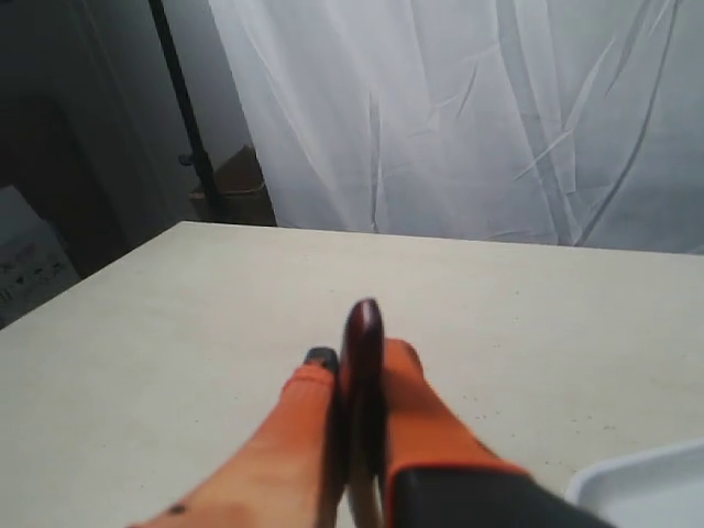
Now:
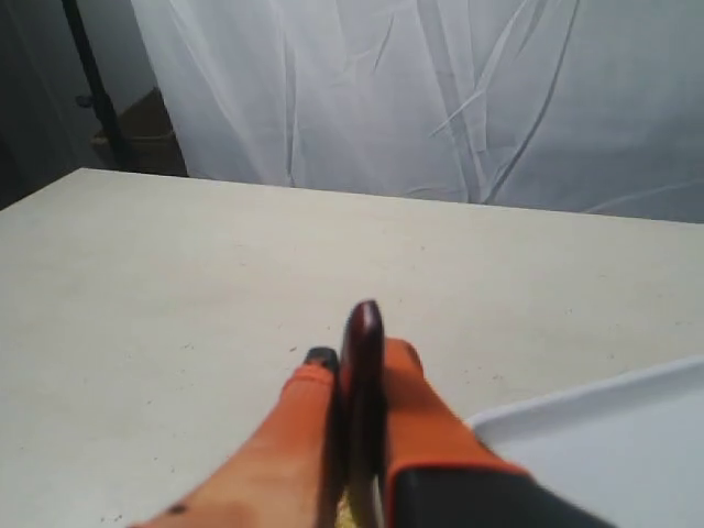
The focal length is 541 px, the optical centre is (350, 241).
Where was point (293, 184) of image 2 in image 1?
[376, 230]
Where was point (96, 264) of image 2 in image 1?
[196, 306]
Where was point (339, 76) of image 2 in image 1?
[422, 124]
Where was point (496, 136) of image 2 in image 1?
[587, 177]
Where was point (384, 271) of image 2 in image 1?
[475, 312]
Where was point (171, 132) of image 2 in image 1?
[262, 185]
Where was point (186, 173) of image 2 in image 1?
[275, 223]
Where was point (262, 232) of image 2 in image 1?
[350, 275]
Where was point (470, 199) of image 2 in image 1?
[560, 242]
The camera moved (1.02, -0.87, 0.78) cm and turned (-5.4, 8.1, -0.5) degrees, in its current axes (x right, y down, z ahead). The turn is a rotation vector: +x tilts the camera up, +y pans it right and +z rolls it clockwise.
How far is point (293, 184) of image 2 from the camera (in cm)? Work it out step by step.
Same point in image 1: (376, 230)
Lens distortion: small
Corrected for the turn = (376, 230) rotated by (5.4, -8.1, 0.5) degrees = (300, 178)
Parallax in x = 300 - 293 = 7 px, too small to triangulate
Depth by eye ~ 77.5 cm
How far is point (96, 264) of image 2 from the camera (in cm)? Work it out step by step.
Same point in image 1: (196, 306)
Lens distortion: small
Corrected for the turn = (196, 306) rotated by (5.4, -8.1, 0.5) degrees = (110, 255)
Parallax in x = 110 - 96 = 14 px
Pixels from centre = 110 - 350 = -240 px
Depth = (focal length * move right - pixels from centre * move ahead) / parallax = (541 * 1.02 - (-240) * 0.78) / 14 = (551.82 - (-187.2)) / 14 = 739.02 / 14 = 52.8 cm
